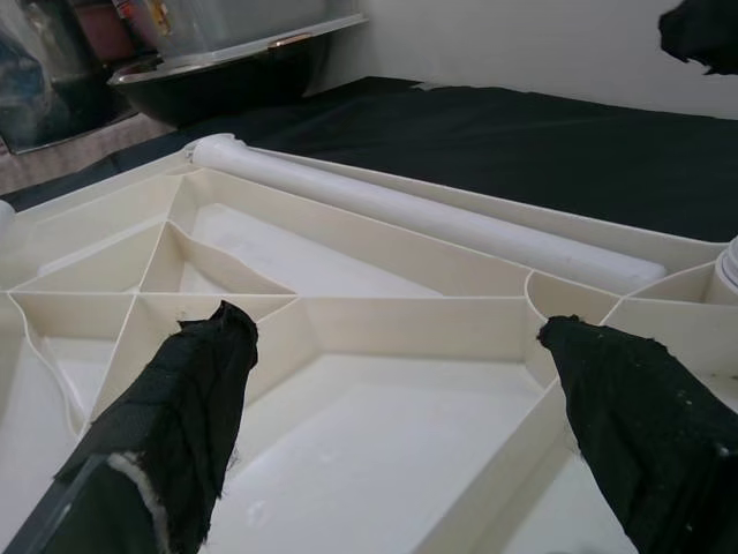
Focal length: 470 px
[INFO] farther from lens, the surface at [376, 361] or the surface at [105, 260]: the surface at [105, 260]
[INFO] viewer distance to the surface at [486, 112]: 50.3 centimeters
[INFO] distance camera to the surface at [360, 416]: 18.4 centimeters
[INFO] camera-to-surface at [202, 465] distance: 7.5 centimeters
[INFO] Euclidean distance the surface at [78, 162] to the surface at [631, 503]: 104.3 centimeters
[INFO] closer to viewer the surface at [631, 503] vs the surface at [78, 162]: the surface at [631, 503]
